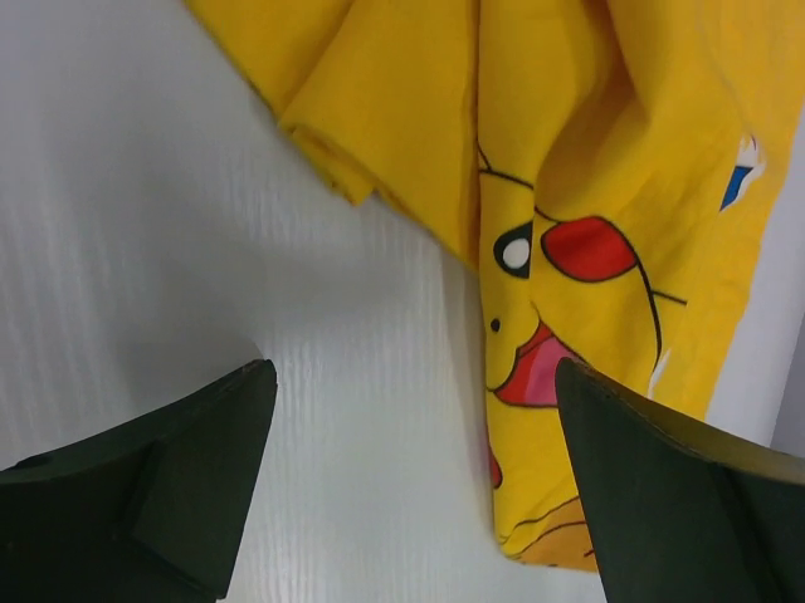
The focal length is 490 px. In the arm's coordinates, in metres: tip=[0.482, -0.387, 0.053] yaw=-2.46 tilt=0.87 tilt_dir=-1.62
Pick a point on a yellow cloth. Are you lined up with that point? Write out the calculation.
Yellow cloth: pixel (562, 137)
Spot straight below the gripper: (374, 346)
Error right in the picture ≈ 0.066 m
Error up in the picture ≈ 0.067 m
Picture right, in the arm's axes = (cos(yaw), sin(yaw)) = (cos(-2.46), sin(-2.46)) = (-0.777, -0.630)
Picture up, in the arm's axes = (-sin(yaw), cos(yaw)) = (0.630, -0.777)
Move = error right × picture right + error up × picture up = 0.066 × (-0.777, -0.630) + 0.067 × (0.630, -0.777) = (-0.009, -0.094) m
Target = tip + move = (0.482, -0.387) + (-0.009, -0.094) = (0.473, -0.481) m
Length of the move = √((-0.009)² + (-0.094)²) = 0.094 m
Lined up (within 0.02 m)? 0.094 ≥ 0.02, so no
